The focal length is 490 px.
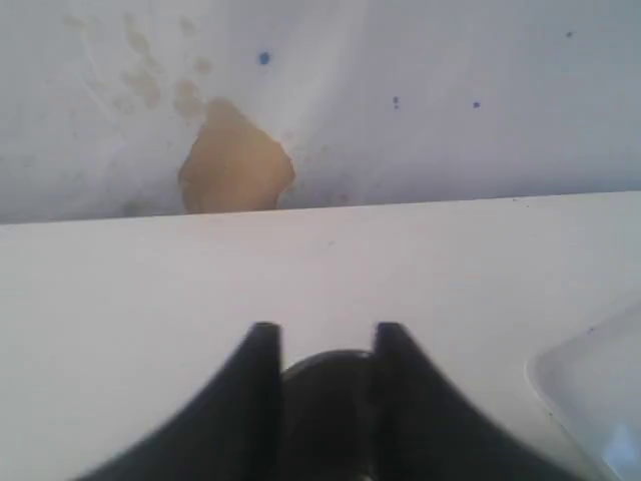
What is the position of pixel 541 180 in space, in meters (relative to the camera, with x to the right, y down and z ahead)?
(0.221, -0.037, 0.492)

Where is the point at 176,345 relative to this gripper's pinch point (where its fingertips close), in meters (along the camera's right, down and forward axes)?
(-0.109, 0.064, 0.256)

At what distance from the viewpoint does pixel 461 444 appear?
6.8cm

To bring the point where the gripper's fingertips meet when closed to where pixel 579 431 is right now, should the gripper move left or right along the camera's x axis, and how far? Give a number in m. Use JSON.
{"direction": "right", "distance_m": 0.169}

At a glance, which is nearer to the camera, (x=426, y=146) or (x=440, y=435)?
(x=440, y=435)

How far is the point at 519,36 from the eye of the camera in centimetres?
38.7

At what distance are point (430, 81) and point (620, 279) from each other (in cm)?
22.8

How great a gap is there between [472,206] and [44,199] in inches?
15.86

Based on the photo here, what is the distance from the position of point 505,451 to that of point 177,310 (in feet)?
1.190

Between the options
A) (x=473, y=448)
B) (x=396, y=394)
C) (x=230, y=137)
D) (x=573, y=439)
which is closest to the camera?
(x=473, y=448)

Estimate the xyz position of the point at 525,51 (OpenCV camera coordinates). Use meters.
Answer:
(0.165, -0.133, 0.397)

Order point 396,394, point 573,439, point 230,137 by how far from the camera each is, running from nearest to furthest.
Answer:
point 396,394
point 573,439
point 230,137

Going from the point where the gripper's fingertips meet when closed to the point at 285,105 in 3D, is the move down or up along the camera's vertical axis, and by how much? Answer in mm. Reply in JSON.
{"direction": "up", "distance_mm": 126}

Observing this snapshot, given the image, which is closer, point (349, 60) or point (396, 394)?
point (396, 394)

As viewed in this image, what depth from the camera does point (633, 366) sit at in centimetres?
35.9

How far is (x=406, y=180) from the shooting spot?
478 millimetres

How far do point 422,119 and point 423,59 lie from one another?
5.6 cm

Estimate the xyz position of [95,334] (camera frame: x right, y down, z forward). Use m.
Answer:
(-0.172, 0.089, 0.383)

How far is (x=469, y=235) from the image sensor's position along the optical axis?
454mm

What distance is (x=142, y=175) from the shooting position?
44.8 cm

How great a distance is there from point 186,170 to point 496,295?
0.948 ft

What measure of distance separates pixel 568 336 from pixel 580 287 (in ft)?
0.175

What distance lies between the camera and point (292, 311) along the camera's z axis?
0.398 meters

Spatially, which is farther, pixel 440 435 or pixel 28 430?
pixel 28 430

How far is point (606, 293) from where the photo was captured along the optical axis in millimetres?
404

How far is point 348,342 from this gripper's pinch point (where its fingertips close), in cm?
26.6

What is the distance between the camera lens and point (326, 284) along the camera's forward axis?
419 millimetres
